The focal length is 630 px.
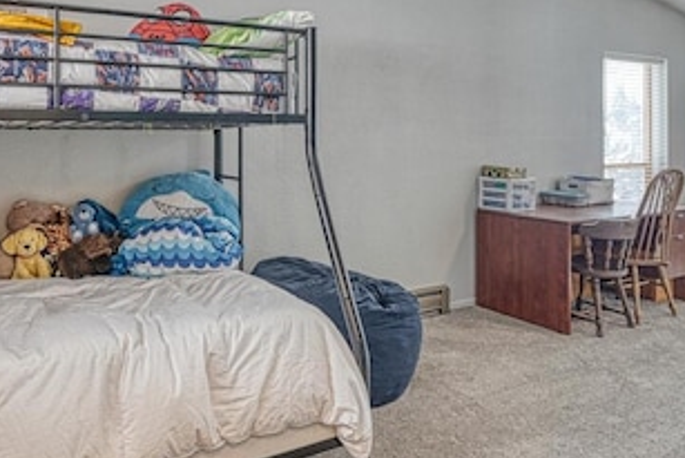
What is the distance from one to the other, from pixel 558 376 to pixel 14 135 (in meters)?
2.86

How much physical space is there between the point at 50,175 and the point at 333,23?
72.8 inches

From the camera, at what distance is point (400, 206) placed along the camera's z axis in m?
4.09

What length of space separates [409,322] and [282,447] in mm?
795

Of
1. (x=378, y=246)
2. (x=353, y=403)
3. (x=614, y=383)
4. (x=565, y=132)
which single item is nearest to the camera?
(x=353, y=403)

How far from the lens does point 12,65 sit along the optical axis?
5.55ft

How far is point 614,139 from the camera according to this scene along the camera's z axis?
5.51 metres

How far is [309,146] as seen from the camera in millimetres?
2247

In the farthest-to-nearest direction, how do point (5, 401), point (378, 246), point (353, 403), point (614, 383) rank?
point (378, 246)
point (614, 383)
point (353, 403)
point (5, 401)

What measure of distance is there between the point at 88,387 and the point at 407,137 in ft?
9.39

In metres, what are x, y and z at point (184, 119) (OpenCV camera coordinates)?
(-0.53, -0.36, 2.00)

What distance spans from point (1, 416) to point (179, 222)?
1.33 metres

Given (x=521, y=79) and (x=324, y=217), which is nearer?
(x=324, y=217)

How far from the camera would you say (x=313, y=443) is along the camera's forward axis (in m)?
2.05

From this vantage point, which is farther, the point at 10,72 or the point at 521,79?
the point at 521,79

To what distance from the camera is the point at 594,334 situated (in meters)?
3.91

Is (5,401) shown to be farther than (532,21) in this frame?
No

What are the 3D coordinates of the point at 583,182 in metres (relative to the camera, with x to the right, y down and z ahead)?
(1.70, -0.36, 4.59)

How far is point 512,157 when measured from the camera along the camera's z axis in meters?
4.64

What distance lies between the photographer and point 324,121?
3.71m

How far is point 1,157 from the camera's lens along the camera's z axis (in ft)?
9.00

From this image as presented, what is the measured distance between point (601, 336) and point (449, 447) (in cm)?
176

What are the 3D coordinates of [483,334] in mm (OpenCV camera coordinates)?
(825, 607, 3913)
